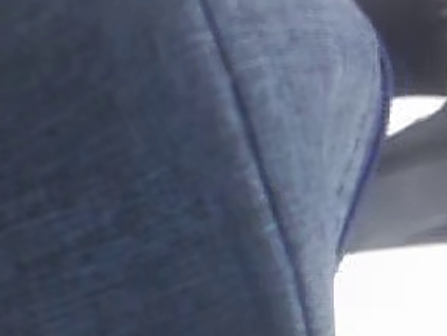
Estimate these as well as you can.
| point 198,109 depth (from camera) | 10.8 centimeters |
| spatial distance point 322,288 to the blue fabric at pixel 74,213 | 3.7 centimeters |
| the blue fabric at pixel 74,213 depth value | 11.0 centimeters |
| point 5,77 / point 273,268 distance | 4.6 centimeters |
| depth of point 322,288 | 11.0 centimeters |
